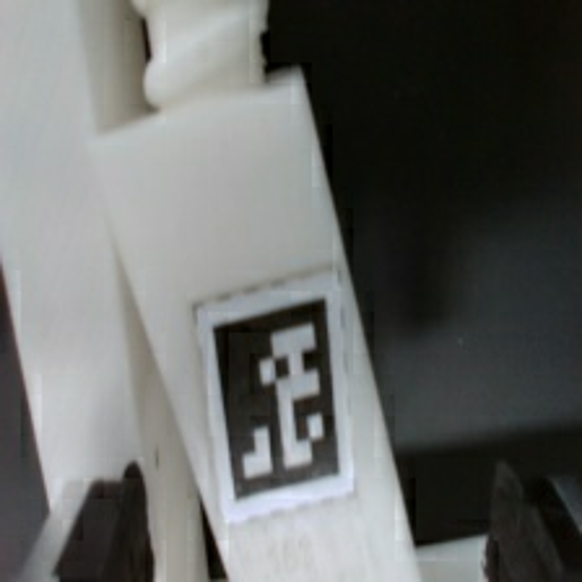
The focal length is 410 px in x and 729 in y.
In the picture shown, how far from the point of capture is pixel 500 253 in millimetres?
104

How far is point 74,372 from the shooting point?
7.8 cm

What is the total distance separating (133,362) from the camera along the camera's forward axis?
7.9 centimetres

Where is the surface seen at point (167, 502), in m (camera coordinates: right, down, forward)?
(-0.028, 0.027, 0.091)

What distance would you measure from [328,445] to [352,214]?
3.8cm

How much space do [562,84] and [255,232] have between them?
7.7 cm

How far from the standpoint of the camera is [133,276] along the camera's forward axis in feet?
0.235

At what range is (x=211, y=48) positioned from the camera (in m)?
0.070

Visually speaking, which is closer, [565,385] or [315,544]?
[315,544]

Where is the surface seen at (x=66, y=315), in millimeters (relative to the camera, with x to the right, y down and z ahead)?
(-42, 3, 76)

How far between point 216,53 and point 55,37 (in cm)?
2.6

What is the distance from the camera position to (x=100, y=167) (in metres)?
0.069

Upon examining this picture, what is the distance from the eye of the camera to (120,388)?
79mm

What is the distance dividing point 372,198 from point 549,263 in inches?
1.82

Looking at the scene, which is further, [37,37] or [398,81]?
[398,81]

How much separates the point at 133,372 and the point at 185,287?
0.056ft

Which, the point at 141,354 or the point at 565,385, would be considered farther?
the point at 565,385

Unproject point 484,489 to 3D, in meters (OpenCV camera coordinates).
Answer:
(0.053, 0.032, 0.116)

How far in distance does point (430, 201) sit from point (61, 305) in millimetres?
81

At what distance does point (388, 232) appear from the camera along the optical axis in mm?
102

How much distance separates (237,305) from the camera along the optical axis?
7.2cm
